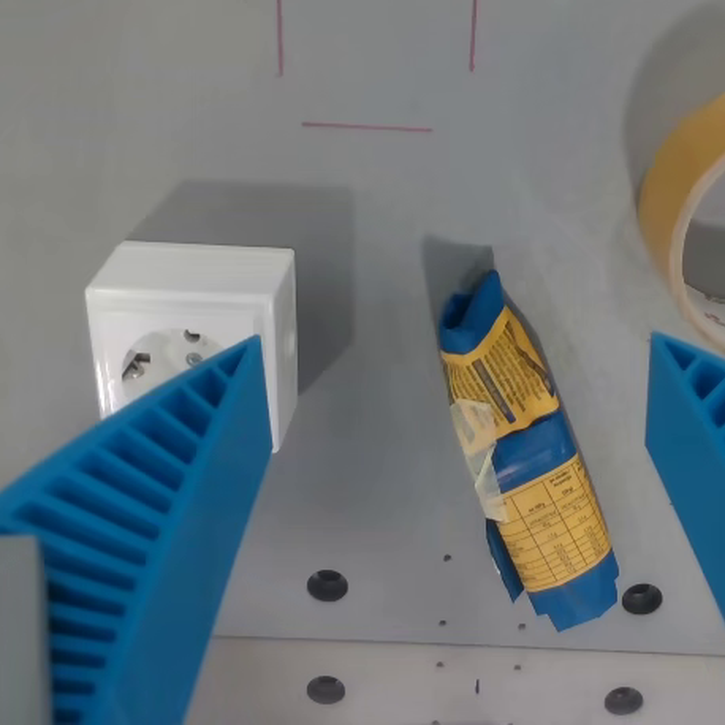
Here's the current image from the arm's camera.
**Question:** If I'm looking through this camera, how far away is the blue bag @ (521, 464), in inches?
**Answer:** 14.5

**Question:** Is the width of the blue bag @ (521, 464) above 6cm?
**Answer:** nope

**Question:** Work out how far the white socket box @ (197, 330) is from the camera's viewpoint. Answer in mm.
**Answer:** 319

